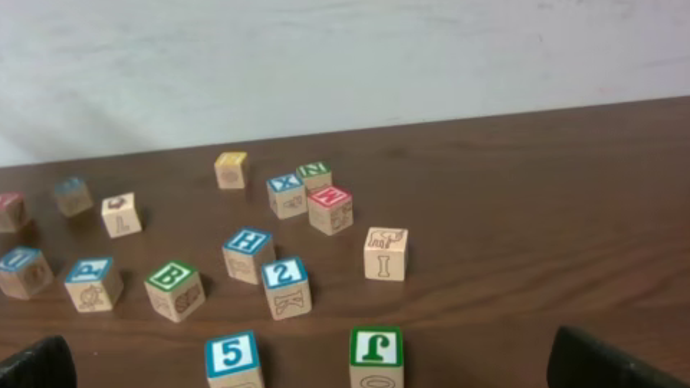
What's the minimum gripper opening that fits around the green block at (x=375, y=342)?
Approximately 2.9 centimetres.
